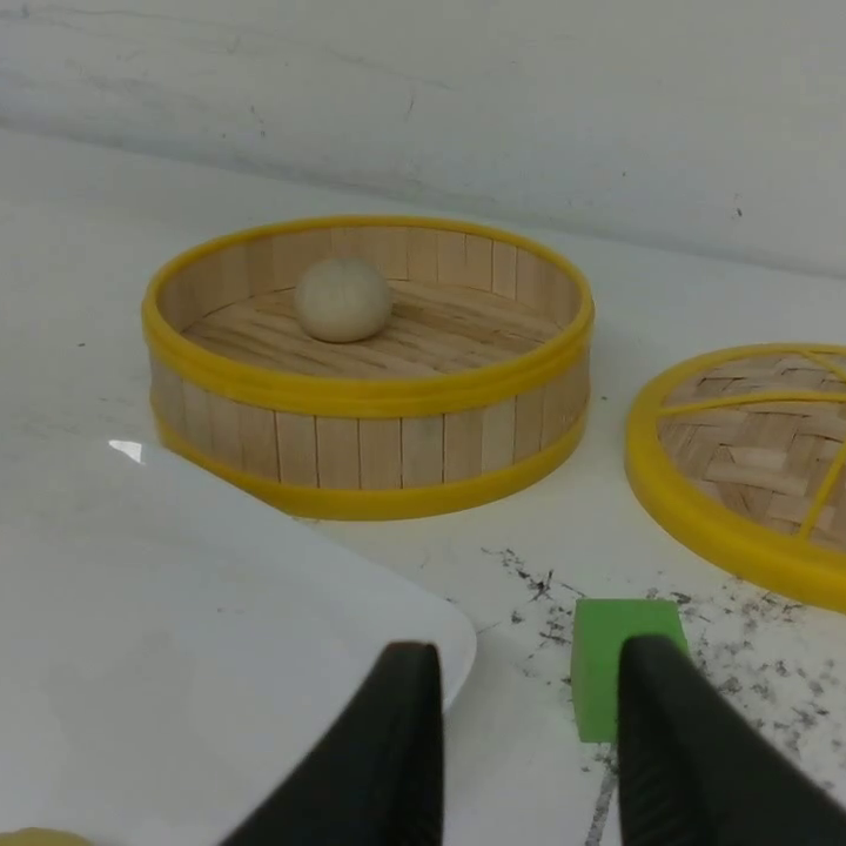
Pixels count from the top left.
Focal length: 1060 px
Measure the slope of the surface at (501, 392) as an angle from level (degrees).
87 deg.
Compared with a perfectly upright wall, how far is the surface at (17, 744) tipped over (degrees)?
89 deg.
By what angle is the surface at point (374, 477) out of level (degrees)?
90 deg.
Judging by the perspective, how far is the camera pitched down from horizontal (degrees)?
29 deg.
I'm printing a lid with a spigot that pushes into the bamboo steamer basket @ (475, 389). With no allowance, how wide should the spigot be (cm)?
20.9 cm.
